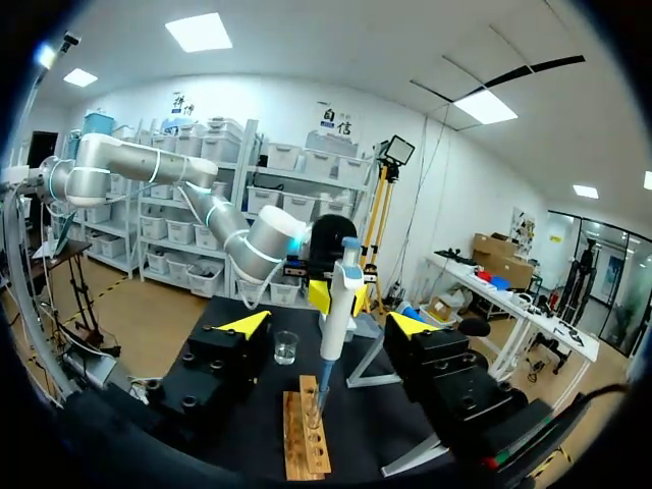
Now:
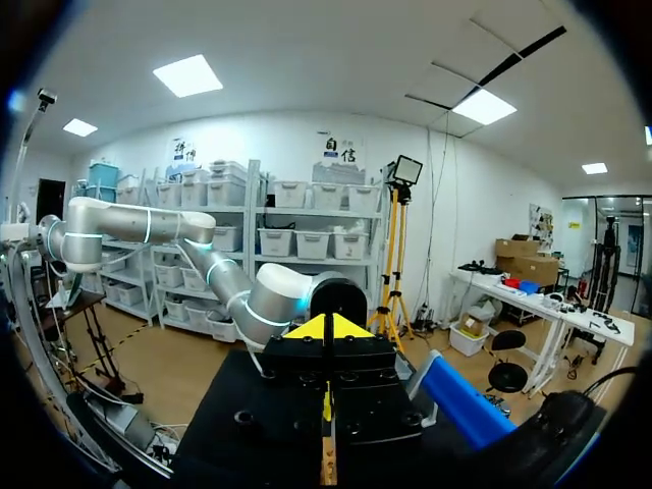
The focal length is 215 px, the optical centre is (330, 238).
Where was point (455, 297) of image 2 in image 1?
[428, 281]
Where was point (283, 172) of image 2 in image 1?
[278, 136]
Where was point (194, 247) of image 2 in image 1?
[194, 190]
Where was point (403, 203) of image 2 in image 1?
[391, 181]
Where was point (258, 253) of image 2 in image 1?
[244, 210]
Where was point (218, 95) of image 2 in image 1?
[226, 53]
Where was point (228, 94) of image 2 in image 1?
[236, 53]
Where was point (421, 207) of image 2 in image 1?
[407, 188]
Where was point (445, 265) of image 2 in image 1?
[422, 248]
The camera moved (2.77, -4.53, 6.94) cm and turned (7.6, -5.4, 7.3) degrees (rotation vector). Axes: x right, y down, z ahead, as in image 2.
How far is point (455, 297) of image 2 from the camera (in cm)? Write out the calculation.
In image 1: (428, 281)
Lens distortion: too large to triangulate
Depth ≈ 252.3 cm
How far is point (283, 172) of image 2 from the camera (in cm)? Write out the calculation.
In image 1: (278, 136)
Lens distortion: too large to triangulate
Depth ≈ 229.6 cm
